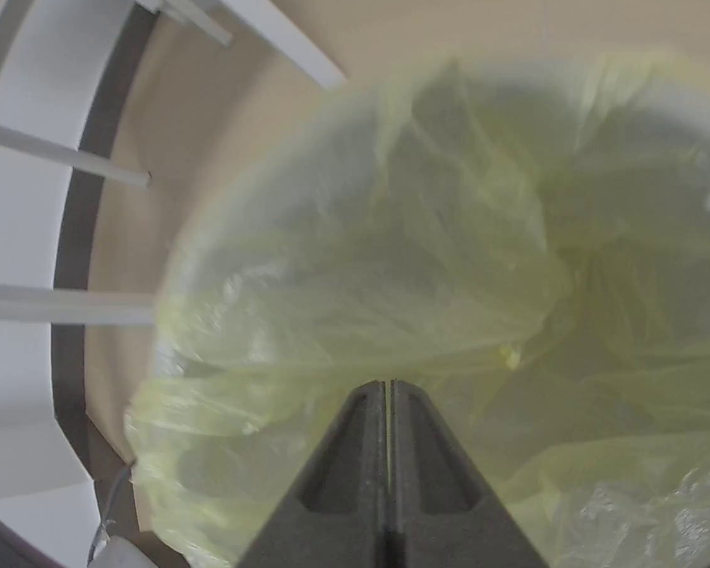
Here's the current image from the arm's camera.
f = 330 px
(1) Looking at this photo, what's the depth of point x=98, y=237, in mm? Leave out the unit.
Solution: 750
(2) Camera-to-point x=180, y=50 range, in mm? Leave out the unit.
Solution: 595
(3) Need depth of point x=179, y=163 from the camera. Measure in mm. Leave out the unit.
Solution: 547
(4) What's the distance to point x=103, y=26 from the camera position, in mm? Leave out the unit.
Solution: 579
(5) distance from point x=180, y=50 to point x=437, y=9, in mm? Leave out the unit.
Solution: 631
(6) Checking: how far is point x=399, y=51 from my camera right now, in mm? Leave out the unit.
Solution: 327
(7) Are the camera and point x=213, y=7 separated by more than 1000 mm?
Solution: Nope.
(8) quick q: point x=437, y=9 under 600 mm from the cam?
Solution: Yep.
